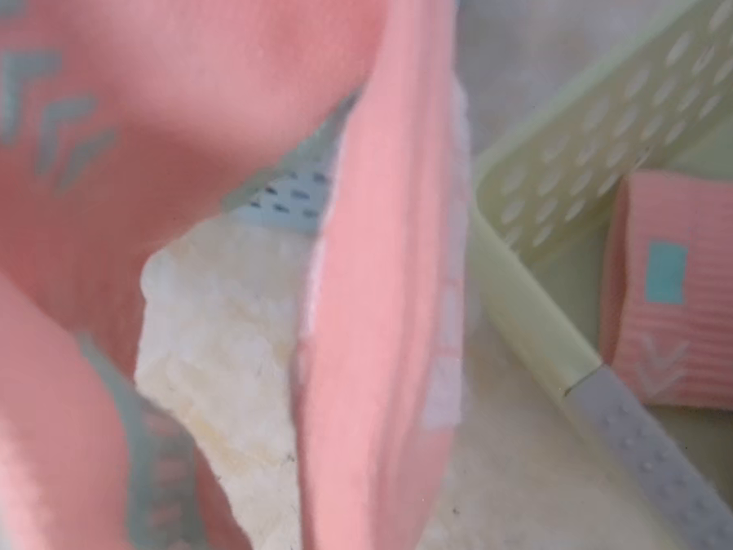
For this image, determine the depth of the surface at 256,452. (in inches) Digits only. 9.1
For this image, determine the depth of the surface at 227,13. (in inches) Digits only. 2.6
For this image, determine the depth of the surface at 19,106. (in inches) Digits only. 2.5
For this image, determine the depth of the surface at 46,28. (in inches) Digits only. 2.5
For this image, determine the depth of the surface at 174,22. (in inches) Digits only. 2.6
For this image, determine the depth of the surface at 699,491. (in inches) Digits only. 4.9
